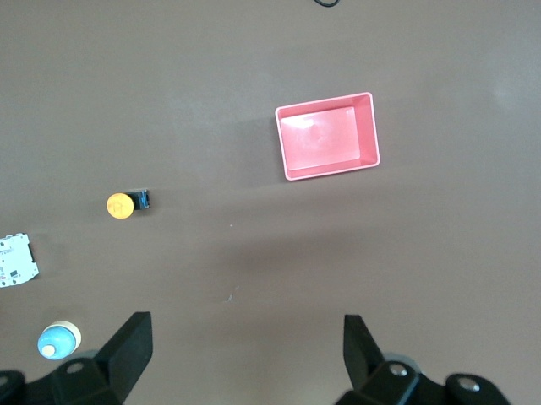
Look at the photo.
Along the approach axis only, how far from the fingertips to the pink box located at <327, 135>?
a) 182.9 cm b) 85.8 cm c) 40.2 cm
c)
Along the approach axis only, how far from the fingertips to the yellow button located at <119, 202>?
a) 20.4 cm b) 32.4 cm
b)
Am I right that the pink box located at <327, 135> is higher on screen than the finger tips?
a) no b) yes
b)
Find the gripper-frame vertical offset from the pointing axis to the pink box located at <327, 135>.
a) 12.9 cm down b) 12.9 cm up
b)
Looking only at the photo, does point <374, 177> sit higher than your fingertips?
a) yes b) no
a)
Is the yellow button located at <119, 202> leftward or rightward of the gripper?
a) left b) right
a)
